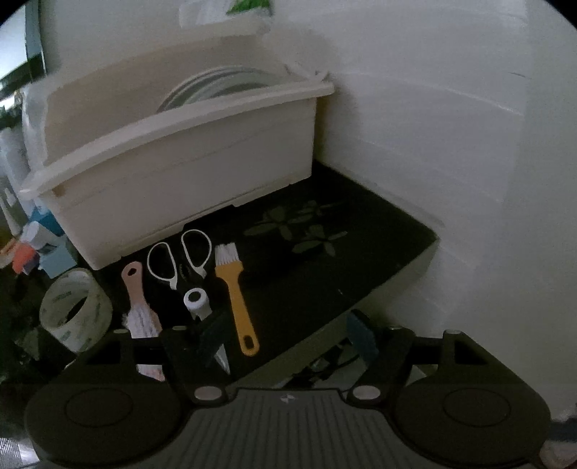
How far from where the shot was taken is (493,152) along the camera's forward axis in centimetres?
20.2

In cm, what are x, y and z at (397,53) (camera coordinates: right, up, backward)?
(12.6, 23.4, -23.3)

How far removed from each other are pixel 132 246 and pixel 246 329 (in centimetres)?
19.7

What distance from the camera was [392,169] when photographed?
34.0cm

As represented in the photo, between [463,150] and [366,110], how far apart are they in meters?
0.148

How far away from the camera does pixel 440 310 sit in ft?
1.195

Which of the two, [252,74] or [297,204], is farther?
[297,204]

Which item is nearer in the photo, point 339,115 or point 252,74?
point 252,74

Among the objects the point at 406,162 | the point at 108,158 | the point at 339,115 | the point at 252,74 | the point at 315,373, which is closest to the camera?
the point at 108,158

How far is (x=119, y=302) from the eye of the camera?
0.841ft

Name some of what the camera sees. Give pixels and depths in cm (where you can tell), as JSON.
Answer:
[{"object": "tape roll", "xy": [74, 310]}, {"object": "pink brush", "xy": [139, 303], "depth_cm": 23.0}, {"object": "dark bench", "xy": [379, 231], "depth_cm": 32.6}, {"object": "yellow pastry brush", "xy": [236, 296], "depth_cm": 25.8}]

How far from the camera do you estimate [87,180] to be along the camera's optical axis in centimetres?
21.7

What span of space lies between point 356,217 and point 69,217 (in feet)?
1.182

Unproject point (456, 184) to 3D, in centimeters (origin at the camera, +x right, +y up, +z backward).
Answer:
(19.3, 7.8, -26.2)

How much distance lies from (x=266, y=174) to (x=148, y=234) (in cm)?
18.4

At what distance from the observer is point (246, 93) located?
260 millimetres

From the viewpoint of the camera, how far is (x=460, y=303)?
0.324 m

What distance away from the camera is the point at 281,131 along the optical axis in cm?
33.7
